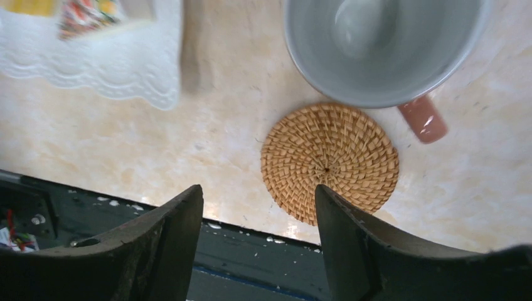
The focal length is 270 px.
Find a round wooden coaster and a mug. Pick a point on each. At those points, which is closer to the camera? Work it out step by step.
Round wooden coaster: pixel (327, 147), depth ≈ 21.1 cm
Mug: pixel (377, 50), depth ≈ 18.0 cm
Depths: 18.0 < 21.1
Answer: mug
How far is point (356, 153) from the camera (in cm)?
20.6
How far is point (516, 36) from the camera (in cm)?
15.8
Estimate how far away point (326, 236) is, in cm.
12.4
